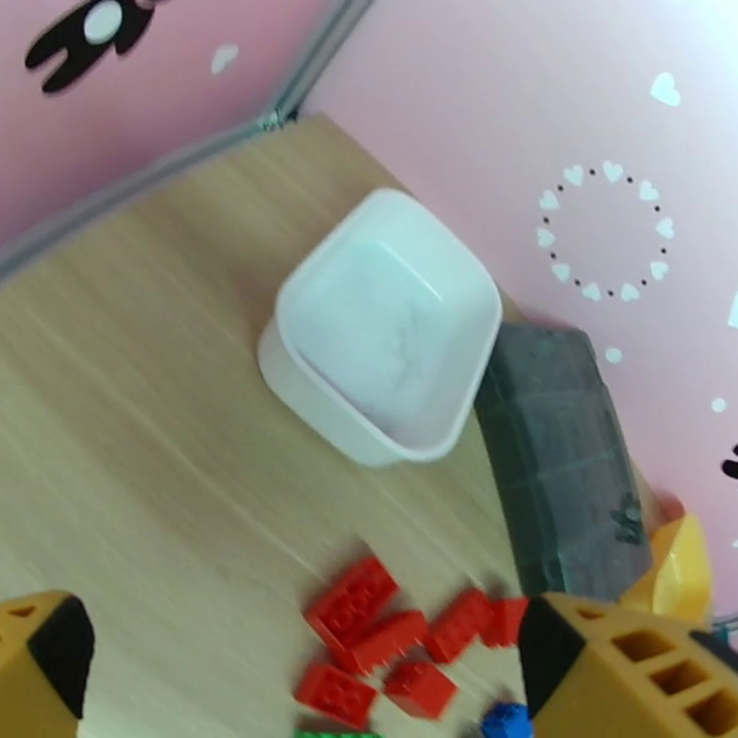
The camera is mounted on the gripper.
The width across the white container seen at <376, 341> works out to 6.5 inches.
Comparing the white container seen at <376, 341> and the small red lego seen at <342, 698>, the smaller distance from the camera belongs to the small red lego.
